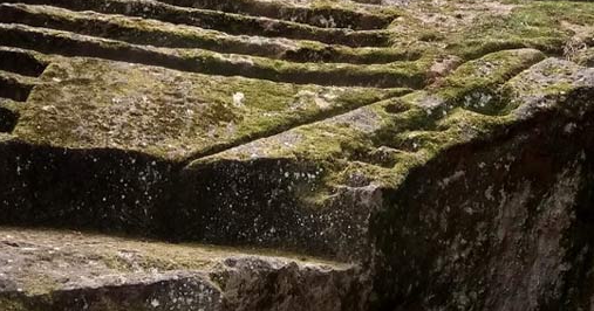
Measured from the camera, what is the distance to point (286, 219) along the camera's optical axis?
6.38 metres

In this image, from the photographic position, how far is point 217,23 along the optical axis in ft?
26.3

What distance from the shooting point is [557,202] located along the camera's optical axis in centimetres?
726

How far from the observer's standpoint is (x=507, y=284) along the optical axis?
23.3 ft

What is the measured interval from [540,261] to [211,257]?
2.30m

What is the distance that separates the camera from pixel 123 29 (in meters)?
7.74

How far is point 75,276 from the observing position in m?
5.54

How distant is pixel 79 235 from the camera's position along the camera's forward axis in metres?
6.31

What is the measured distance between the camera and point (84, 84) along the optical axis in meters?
7.08

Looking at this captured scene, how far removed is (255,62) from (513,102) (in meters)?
1.62

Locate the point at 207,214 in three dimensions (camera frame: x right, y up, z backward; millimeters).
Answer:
(-486, -322, -6425)

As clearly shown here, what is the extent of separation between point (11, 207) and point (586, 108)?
11.5 ft

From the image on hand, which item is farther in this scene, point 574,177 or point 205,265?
point 574,177

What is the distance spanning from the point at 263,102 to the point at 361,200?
1.08m

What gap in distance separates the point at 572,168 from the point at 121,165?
2.77m

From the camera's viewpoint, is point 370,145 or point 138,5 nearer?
point 370,145

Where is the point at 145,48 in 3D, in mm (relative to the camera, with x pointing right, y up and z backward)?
(-976, 692, -7568)

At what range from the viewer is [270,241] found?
6359mm

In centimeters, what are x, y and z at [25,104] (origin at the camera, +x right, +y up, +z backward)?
(-160, 30, -689)

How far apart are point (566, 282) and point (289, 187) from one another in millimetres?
2028

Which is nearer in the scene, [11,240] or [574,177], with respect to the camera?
[11,240]
